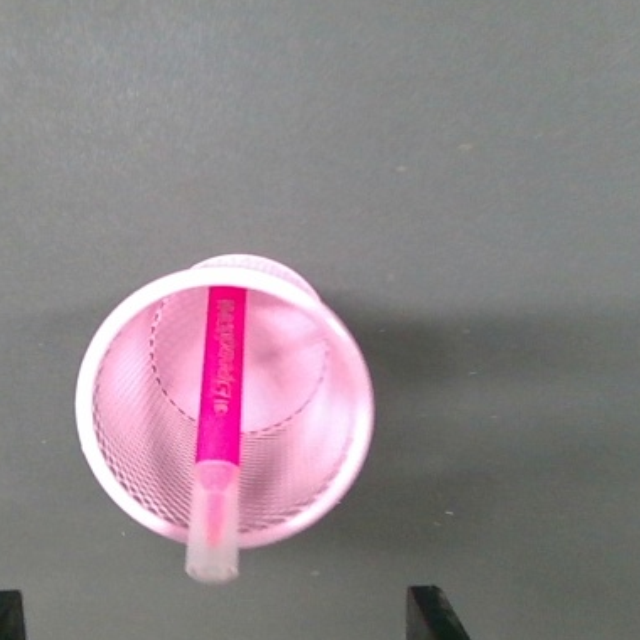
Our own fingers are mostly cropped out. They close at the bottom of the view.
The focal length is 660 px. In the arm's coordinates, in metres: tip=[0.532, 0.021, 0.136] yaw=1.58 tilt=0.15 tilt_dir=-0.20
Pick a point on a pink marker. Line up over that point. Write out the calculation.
Pink marker: pixel (214, 499)
Spot straight below the gripper: (227, 569)
Offset right in the picture: about -0.004 m
Offset up in the picture: about 0.017 m
Picture right, in the arm's axes = (cos(yaw), sin(yaw)) = (cos(1.58), sin(1.58)) = (-0.009, 1.000)
Picture up, in the arm's axes = (-sin(yaw), cos(yaw)) = (-1.000, -0.009)
Move = offset right * picture right + offset up * picture up = -0.004 * (-0.009, 1.000) + 0.017 * (-1.000, -0.009) = (-0.017, -0.004) m
New position = tip + move = (0.532, 0.021) + (-0.017, -0.004) = (0.515, 0.017) m
Length of the move = sqrt((-0.017)^2 + (-0.004)^2) = 0.017 m
Lined up to begin with (within 0.02 m)? 0.017 < 0.02, so yes
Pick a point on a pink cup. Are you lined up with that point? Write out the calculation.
Pink cup: pixel (309, 394)
Spot straight below the gripper: (227, 569)
Offset right in the picture: about 0.029 m
Offset up in the picture: about 0.027 m
Picture right, in the arm's axes = (cos(yaw), sin(yaw)) = (cos(1.58), sin(1.58)) = (-0.009, 1.000)
Picture up, in the arm's axes = (-sin(yaw), cos(yaw)) = (-1.000, -0.009)
Move = offset right * picture right + offset up * picture up = 0.029 * (-0.009, 1.000) + 0.027 * (-1.000, -0.009) = (-0.027, 0.029) m
New position = tip + move = (0.532, 0.021) + (-0.027, 0.029) = (0.505, 0.050) m
Length of the move = sqrt((-0.027)^2 + 0.029^2) = 0.040 m
Lined up (within 0.02 m)? 0.040 >= 0.02, so no
